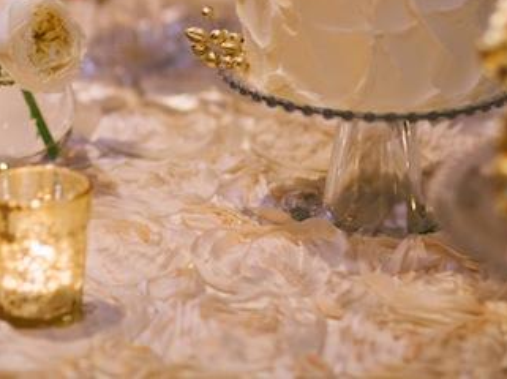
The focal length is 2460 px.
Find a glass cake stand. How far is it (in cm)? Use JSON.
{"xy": [367, 165], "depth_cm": 148.2}
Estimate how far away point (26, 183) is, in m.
1.372
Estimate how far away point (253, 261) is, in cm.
142.9
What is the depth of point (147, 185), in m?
1.536
